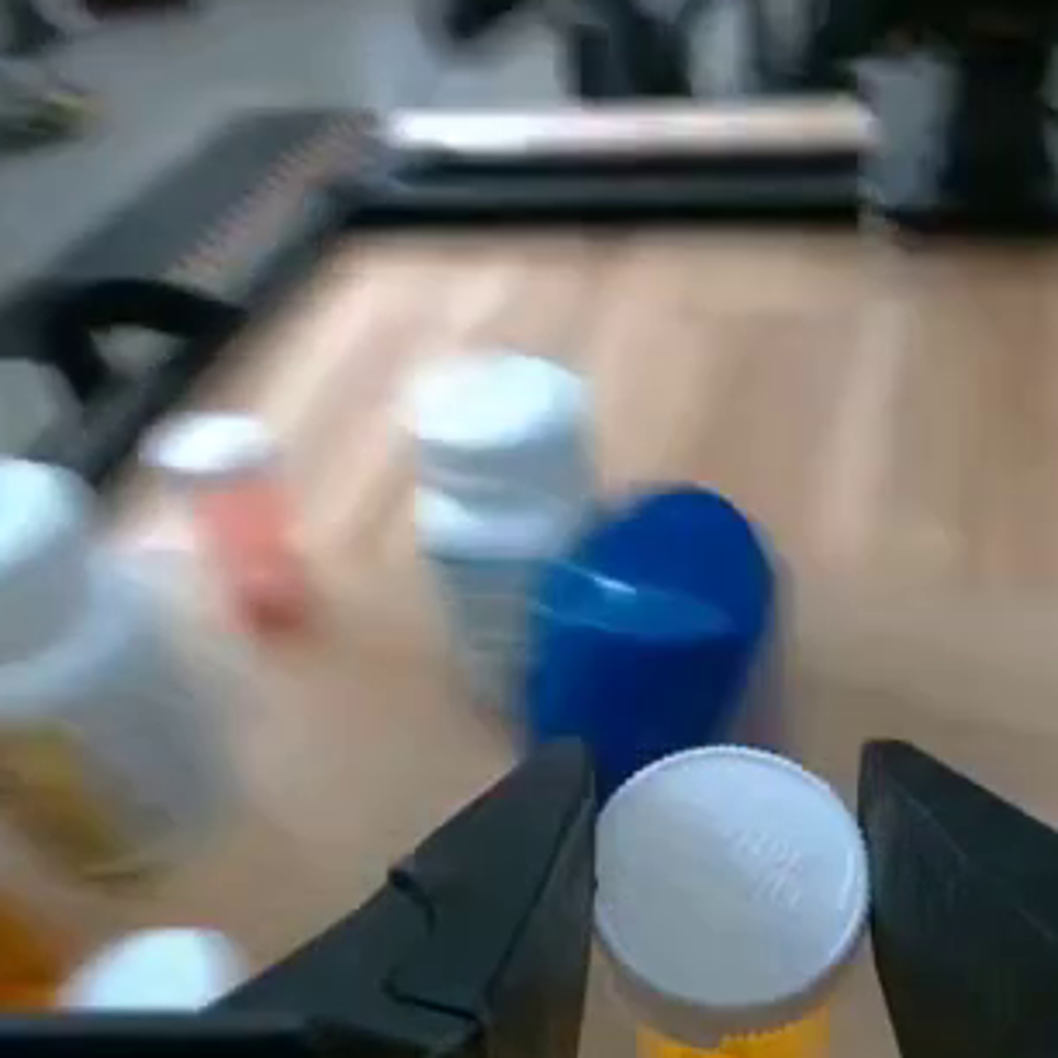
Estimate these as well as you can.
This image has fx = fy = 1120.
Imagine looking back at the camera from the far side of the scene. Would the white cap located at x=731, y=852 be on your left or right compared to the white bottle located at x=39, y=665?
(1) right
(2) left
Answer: (2) left
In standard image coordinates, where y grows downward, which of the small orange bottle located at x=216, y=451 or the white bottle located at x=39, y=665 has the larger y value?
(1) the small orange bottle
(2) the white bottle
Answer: (2) the white bottle
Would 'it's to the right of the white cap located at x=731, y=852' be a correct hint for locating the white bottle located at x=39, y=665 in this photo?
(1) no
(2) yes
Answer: (1) no
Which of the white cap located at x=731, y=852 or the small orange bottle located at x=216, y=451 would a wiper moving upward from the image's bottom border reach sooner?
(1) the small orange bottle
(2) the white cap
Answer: (2) the white cap
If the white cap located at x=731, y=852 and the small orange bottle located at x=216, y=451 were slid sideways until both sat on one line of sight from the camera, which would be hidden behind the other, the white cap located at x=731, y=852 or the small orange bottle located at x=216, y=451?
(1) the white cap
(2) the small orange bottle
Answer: (2) the small orange bottle
